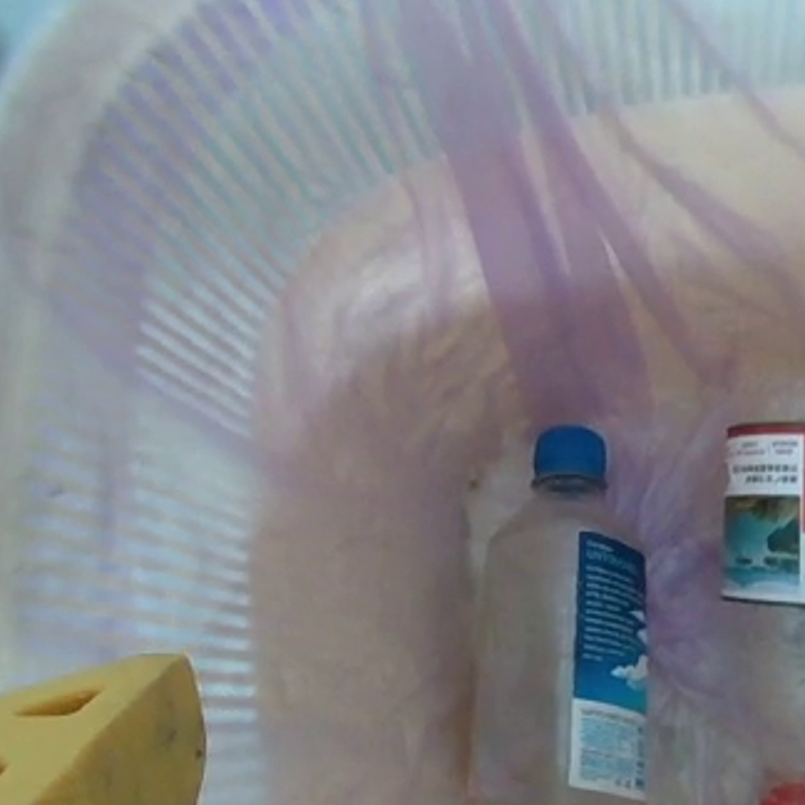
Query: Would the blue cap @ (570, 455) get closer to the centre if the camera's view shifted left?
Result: no
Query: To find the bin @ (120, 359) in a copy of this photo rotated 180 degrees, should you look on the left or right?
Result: right
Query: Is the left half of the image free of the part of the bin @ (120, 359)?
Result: no
